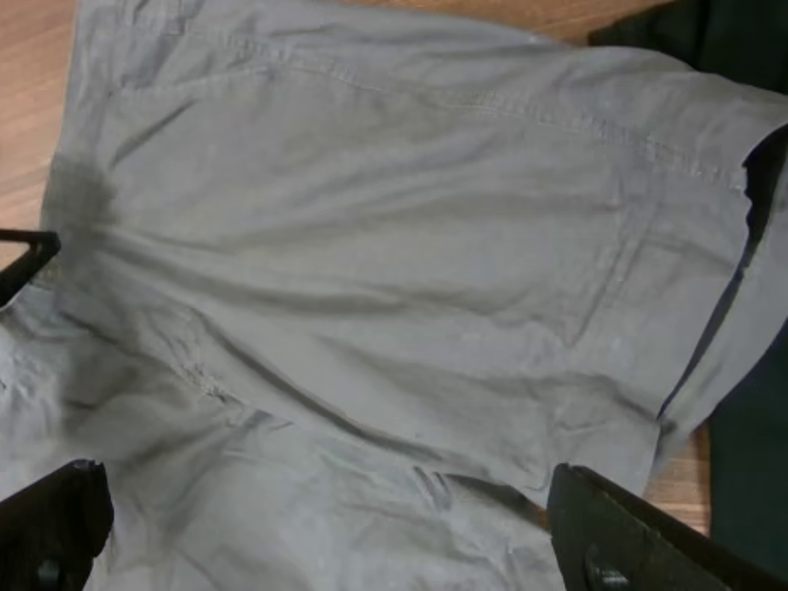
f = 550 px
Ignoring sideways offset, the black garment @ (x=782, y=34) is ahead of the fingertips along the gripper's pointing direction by 24.5 cm.
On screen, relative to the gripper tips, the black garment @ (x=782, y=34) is higher.
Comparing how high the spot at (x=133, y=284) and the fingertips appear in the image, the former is higher.
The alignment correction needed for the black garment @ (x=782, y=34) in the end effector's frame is 23.6 cm to the right and 7.2 cm up.
